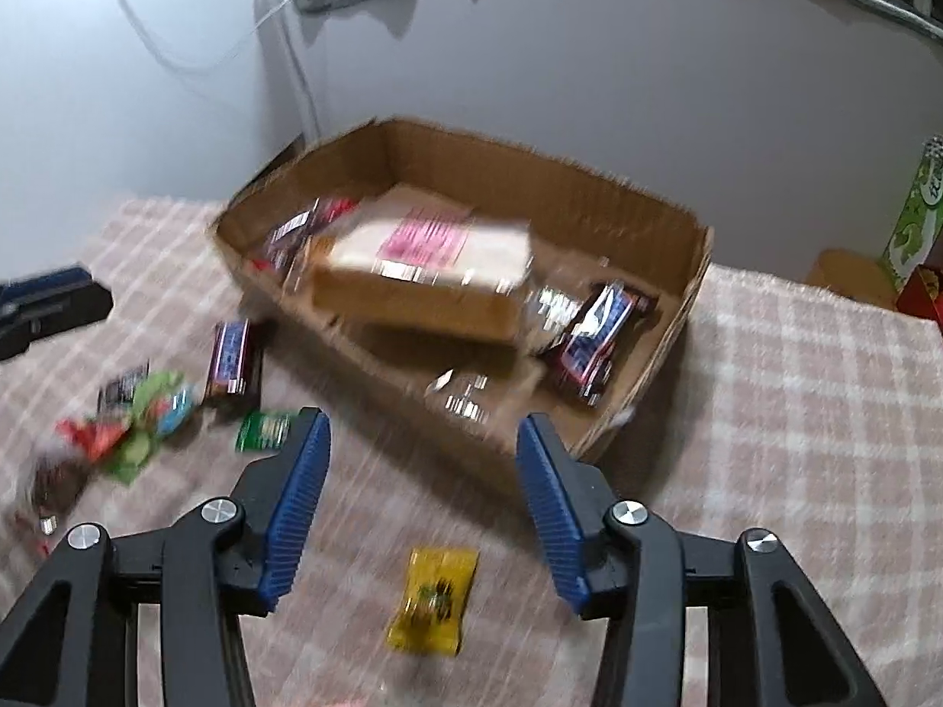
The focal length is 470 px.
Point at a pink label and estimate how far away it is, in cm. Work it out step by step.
Pixel: (423, 241)
Edges: (391, 234), (461, 248)
Size in the image = √((461 - 391)² + (248 - 234)²) = 71 px
Physical size ≈ 4.0 cm
Distance = focal length · physical size / size in the image = 470 · 4.0 / 71 = 26.5 cm
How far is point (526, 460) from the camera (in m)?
0.104
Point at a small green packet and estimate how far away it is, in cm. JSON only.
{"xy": [265, 431], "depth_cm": 23.4}
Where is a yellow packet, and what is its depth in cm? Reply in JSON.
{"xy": [426, 623], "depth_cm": 15.4}
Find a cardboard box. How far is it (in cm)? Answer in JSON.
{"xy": [597, 227], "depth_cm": 26.9}
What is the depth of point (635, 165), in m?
0.647
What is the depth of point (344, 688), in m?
0.141
